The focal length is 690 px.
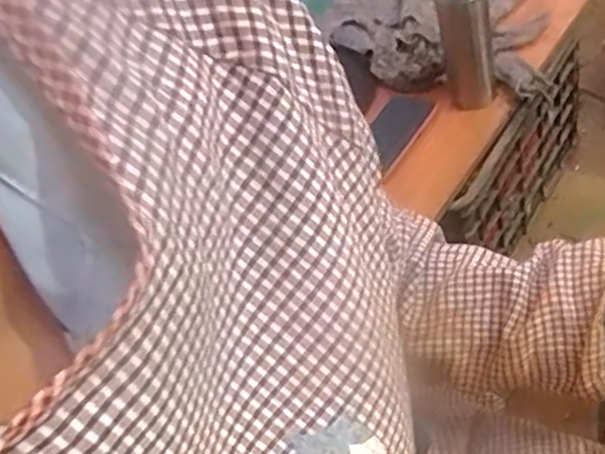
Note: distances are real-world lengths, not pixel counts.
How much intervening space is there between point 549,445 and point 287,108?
1.046ft

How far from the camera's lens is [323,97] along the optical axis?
27.2 centimetres

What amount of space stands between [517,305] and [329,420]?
194mm

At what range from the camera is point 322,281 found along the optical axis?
254 millimetres

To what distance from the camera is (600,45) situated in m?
1.52

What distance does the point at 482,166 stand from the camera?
0.92 metres

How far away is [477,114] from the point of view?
3.143ft

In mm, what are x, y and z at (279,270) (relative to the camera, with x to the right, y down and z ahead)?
(-6, 16, 253)

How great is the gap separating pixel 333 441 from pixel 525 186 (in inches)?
35.93

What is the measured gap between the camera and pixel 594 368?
37.3cm

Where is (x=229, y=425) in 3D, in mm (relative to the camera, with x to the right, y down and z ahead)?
(-24, 69, 246)

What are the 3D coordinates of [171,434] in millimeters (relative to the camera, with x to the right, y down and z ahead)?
(-36, 60, 210)

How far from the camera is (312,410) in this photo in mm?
256

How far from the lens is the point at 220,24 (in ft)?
0.81

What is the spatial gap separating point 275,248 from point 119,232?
5.9 centimetres

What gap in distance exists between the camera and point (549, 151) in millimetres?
1157

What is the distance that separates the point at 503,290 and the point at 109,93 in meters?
0.27
